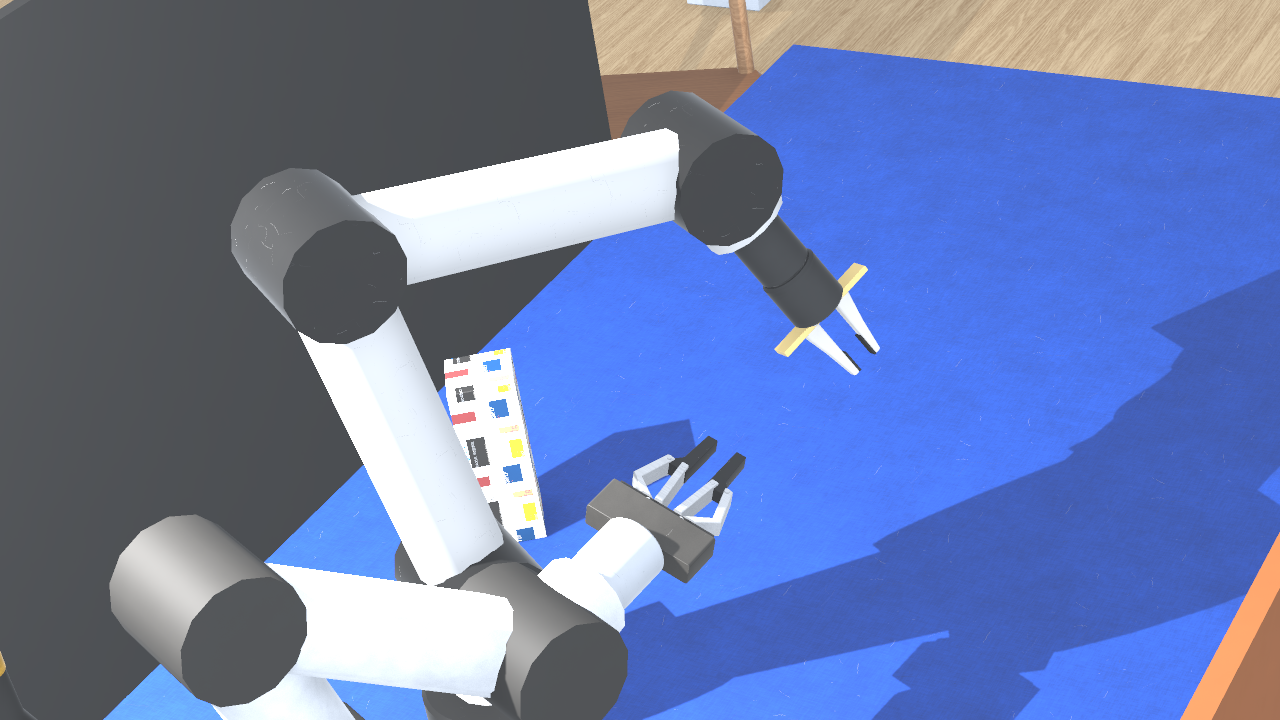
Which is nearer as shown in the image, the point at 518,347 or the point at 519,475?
the point at 519,475

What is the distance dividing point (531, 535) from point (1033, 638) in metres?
0.53

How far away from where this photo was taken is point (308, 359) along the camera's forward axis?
3006 millimetres

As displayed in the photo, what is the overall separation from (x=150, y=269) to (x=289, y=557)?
45.7 centimetres

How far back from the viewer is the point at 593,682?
1.87m

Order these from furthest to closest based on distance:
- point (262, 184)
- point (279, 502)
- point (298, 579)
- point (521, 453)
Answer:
point (279, 502), point (521, 453), point (262, 184), point (298, 579)

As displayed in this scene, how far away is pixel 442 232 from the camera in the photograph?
1.93m

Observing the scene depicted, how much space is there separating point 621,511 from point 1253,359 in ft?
2.72

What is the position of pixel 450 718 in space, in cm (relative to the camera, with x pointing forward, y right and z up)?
(214.5, -16.9, -32.0)

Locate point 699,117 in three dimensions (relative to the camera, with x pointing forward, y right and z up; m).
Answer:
(2.105, 0.052, 0.213)

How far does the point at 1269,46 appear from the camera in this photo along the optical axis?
4824 mm

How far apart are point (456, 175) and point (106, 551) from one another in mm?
962

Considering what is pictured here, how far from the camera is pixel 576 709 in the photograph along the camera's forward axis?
1.87m

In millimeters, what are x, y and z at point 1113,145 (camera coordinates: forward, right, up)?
(2915, 575, 260)

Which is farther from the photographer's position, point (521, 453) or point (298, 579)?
point (521, 453)

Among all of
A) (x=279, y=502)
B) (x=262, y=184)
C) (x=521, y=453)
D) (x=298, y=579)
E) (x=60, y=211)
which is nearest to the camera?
(x=298, y=579)

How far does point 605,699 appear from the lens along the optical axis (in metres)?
1.89

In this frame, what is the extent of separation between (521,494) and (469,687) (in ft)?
1.78

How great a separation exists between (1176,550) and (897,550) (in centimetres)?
26.2

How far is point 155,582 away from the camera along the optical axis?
1751 millimetres

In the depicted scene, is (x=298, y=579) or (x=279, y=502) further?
(x=279, y=502)

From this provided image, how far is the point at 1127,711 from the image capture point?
81.72 inches

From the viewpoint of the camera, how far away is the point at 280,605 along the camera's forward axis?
1.75 m
